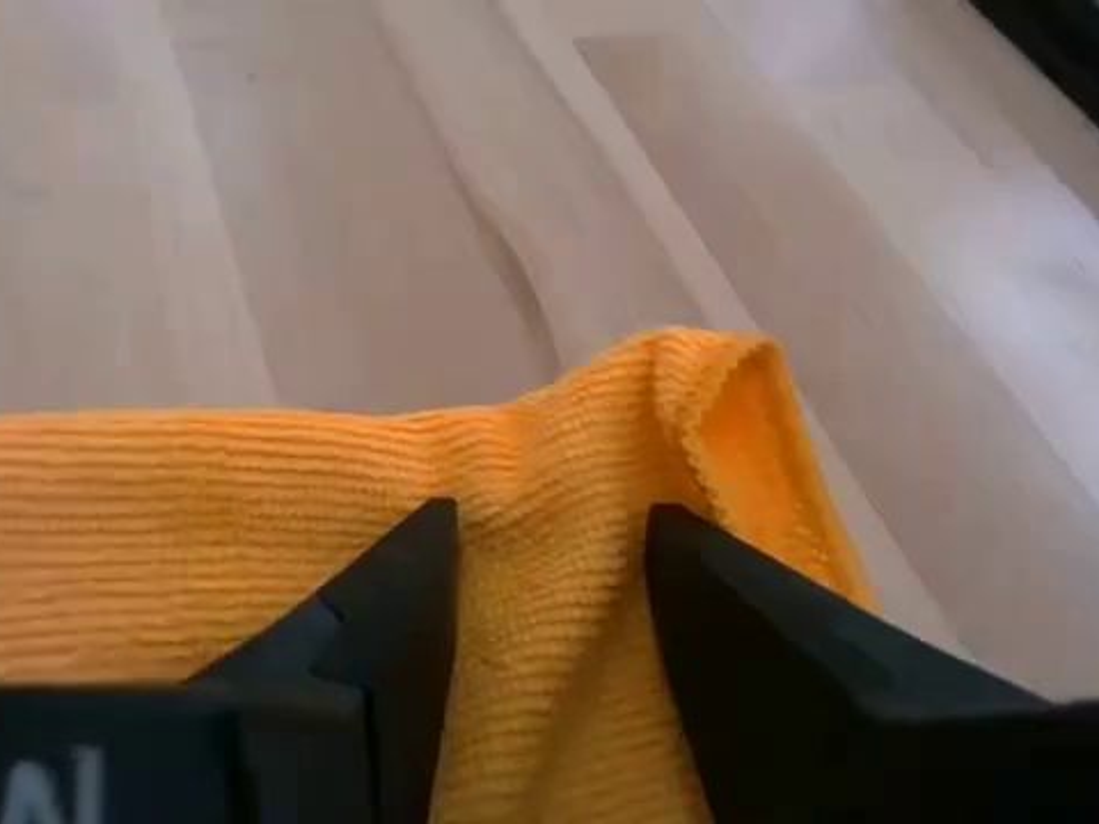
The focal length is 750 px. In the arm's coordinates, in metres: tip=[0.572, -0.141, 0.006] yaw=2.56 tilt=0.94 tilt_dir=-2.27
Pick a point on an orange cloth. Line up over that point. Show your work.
Orange cloth: at (46, 548)
Where the gripper would land: (556, 541)
Error right in the picture ≈ -0.069 m
Error up in the picture ≈ -0.006 m
Picture right, in the arm's axes = (cos(yaw), sin(yaw)) = (cos(2.56), sin(2.56)) = (-0.836, 0.549)
Picture up, in the arm's axes = (-sin(yaw), cos(yaw)) = (-0.549, -0.836)
Move = error right · picture right + error up · picture up = -0.069 · (-0.836, 0.549) + (-0.006) · (-0.549, -0.836) = (0.061, -0.033) m
New position = tip + move = (0.572, -0.141) + (0.061, -0.033) = (0.633, -0.174) m
Distance to move = √(0.061² + (-0.033)²) = 0.069 m
Lined up to begin with (within 0.02 m)? 0.069 ≥ 0.02, so no
